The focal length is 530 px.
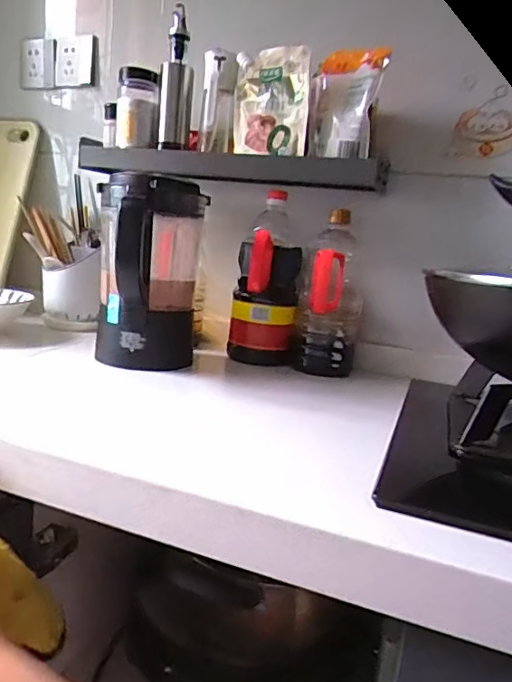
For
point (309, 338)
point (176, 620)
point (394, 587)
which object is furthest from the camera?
point (309, 338)

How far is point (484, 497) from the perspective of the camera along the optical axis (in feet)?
1.753

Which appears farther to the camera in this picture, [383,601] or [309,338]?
[309,338]

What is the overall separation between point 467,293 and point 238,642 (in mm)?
438

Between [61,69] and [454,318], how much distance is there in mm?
906

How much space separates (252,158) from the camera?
864 mm

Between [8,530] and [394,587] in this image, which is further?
[8,530]

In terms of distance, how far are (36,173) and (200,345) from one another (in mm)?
481

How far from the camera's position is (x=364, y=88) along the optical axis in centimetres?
77.7

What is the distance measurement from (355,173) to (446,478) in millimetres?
454

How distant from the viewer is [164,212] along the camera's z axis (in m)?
0.715

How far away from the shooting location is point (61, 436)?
702 millimetres

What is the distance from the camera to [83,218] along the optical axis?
104.2cm

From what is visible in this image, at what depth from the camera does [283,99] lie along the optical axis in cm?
79.1

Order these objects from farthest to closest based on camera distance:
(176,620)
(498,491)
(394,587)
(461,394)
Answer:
1. (461,394)
2. (176,620)
3. (498,491)
4. (394,587)

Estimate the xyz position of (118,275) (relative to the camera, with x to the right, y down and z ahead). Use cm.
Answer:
(-17.4, -8.3, 67.7)

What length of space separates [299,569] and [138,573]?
299 mm

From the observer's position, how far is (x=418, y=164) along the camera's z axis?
3.051 feet

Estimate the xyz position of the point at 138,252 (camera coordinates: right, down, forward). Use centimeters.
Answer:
(-14.8, -11.1, 67.5)

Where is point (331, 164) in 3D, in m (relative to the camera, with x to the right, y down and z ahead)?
(0.114, -0.266, 0.805)

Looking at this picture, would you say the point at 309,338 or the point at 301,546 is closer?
the point at 301,546

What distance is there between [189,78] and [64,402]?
0.548 meters

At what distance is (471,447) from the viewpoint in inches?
20.55
